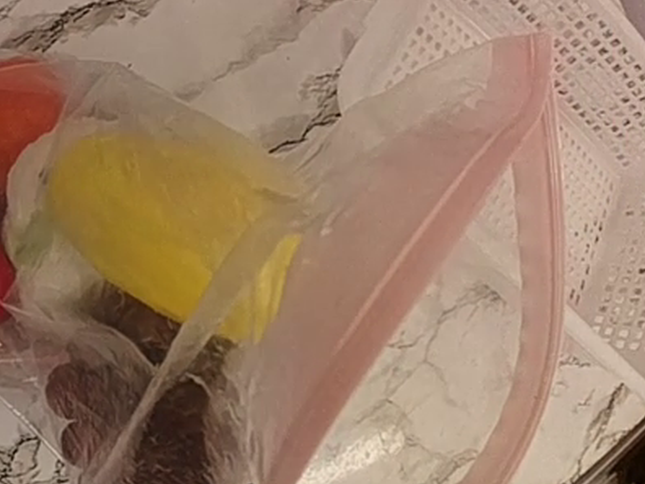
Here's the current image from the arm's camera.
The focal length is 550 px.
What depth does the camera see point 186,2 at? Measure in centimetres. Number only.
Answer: 34
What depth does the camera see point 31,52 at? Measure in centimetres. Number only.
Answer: 30
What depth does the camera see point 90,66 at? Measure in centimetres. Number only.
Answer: 30
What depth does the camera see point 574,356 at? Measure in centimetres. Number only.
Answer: 45
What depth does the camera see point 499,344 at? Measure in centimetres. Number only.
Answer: 41
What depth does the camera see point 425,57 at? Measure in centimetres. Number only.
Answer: 42
